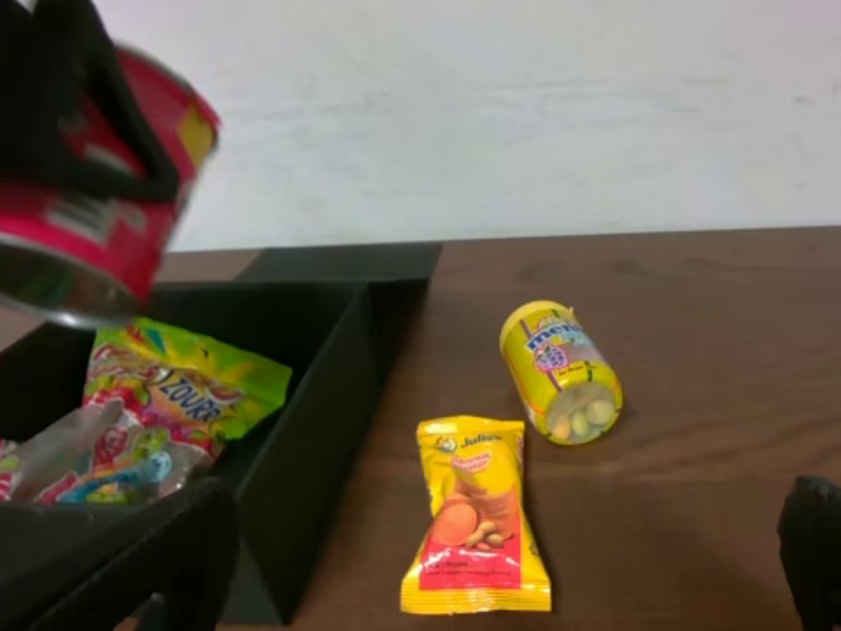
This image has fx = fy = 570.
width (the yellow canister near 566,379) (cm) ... 5.1
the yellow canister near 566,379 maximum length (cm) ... 9.5
